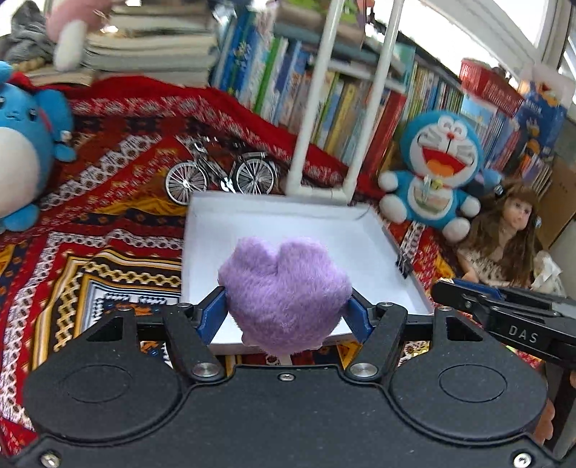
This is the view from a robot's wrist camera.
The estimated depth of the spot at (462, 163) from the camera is 40.8 centimeters.
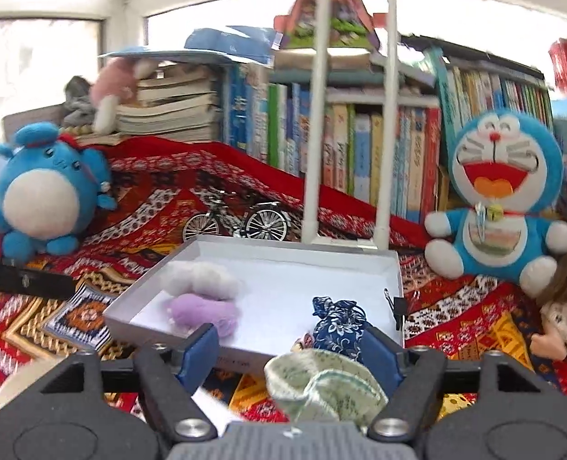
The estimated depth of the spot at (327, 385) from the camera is 19.0 centimeters.
